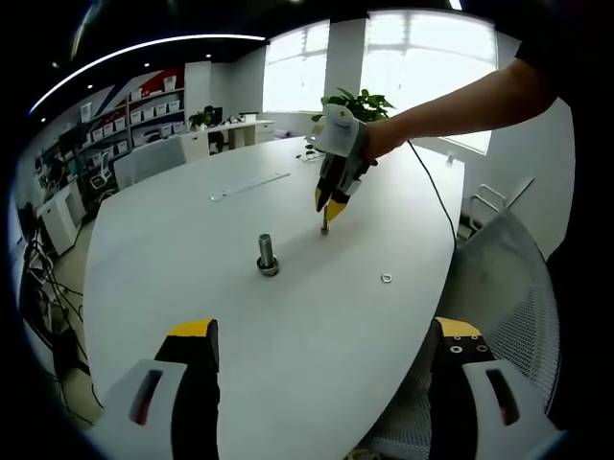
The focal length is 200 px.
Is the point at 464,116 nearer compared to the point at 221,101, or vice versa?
the point at 464,116

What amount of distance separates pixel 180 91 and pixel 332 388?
16.087 ft

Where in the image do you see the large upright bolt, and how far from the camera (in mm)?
(267, 257), 293 mm

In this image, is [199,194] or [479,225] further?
[479,225]

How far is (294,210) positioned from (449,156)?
1731mm

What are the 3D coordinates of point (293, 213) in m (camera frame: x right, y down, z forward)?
(-0.057, -0.052, 0.470)

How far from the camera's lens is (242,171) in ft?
2.40

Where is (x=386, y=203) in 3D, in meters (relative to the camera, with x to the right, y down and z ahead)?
(0.194, -0.091, 0.552)

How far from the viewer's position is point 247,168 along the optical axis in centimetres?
75.9

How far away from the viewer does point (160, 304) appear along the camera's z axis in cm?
23.1

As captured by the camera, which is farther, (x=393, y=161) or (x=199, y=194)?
(x=393, y=161)

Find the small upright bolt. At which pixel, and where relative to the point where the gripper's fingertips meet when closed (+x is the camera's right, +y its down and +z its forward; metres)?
(324,227), offset (0.010, -0.074, 0.286)

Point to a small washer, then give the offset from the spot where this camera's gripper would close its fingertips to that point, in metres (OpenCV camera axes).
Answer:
[388,279], offset (0.112, 0.013, 0.200)

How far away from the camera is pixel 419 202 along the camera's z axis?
584 mm

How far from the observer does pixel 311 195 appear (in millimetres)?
564

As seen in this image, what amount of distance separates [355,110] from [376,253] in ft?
2.62

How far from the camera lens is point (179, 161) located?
0.88 meters

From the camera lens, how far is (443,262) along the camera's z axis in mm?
355

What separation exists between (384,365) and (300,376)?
98mm

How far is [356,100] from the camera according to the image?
0.82 meters
